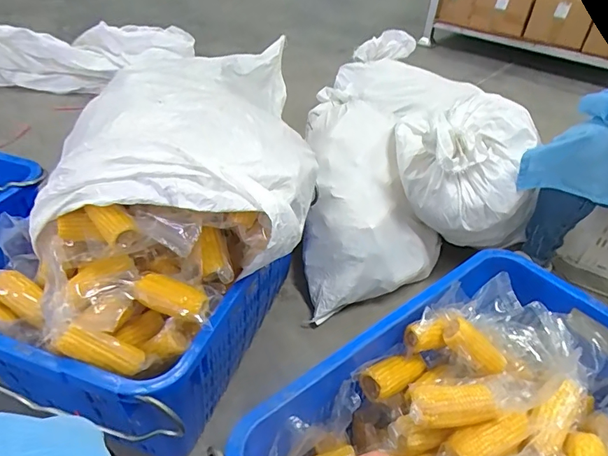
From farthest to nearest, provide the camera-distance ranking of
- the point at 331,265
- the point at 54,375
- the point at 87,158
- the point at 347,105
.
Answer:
the point at 347,105 > the point at 331,265 > the point at 87,158 > the point at 54,375

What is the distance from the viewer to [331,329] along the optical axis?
3.299 ft

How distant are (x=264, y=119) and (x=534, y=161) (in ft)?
1.809

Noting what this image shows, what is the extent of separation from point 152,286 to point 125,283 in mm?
42

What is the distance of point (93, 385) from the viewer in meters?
0.557

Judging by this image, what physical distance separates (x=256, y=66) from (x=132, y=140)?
472mm

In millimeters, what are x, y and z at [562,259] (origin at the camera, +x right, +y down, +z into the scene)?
(702, 86, 1202)

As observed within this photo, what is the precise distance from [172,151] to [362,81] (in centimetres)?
105.6

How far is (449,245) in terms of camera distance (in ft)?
3.789

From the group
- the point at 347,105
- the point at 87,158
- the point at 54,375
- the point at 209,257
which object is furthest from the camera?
the point at 347,105

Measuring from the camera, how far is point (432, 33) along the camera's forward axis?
256.6 cm

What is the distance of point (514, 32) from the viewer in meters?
2.314

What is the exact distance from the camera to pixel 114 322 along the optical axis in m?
0.604

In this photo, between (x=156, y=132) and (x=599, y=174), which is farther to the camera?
(x=599, y=174)

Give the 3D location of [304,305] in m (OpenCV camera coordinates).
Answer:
(0.002, 0.183, 1.036)

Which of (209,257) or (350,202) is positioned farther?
(350,202)

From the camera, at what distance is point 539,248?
41.43 inches

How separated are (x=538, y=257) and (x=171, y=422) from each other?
91.4 centimetres

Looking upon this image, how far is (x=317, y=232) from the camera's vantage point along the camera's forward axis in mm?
1039

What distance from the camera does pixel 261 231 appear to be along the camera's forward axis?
0.681m

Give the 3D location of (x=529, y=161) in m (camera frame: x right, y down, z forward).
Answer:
(0.457, -0.134, 0.894)

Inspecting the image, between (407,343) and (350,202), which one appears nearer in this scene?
(407,343)

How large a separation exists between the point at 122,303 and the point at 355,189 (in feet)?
1.950
